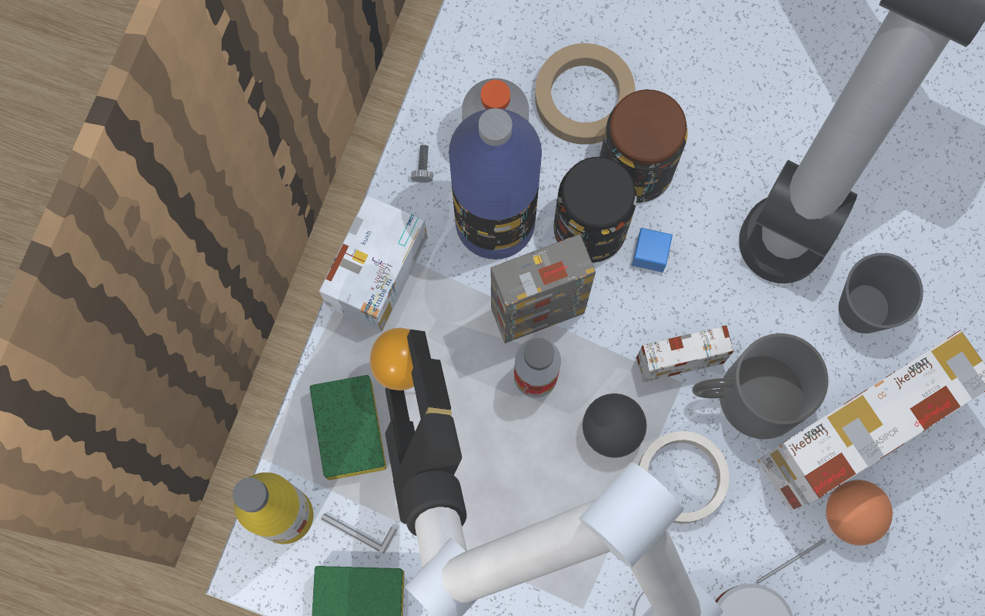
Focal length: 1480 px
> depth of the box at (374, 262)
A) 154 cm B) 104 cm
A
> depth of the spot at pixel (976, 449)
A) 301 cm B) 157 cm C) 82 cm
B
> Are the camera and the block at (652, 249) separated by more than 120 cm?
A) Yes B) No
A
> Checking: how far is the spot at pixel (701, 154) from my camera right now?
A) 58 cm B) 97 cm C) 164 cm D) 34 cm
C
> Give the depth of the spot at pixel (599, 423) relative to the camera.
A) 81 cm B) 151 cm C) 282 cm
B
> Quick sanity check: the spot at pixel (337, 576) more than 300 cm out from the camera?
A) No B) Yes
A
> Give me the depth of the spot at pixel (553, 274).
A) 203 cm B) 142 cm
B
